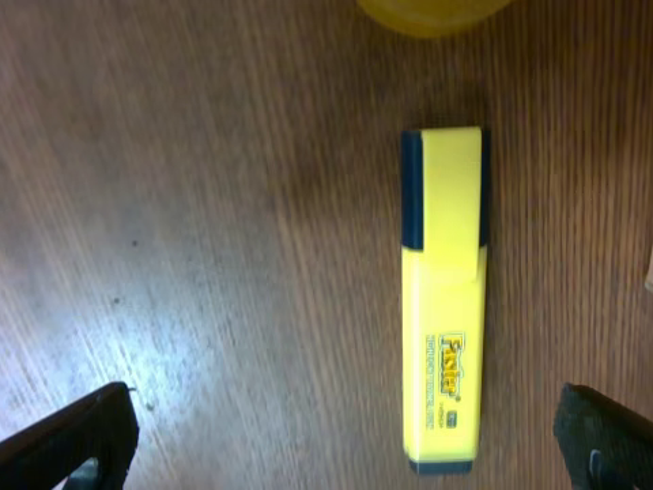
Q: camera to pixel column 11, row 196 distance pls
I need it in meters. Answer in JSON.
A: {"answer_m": 0.141}
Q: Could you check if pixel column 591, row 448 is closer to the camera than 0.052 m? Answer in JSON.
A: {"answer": false}
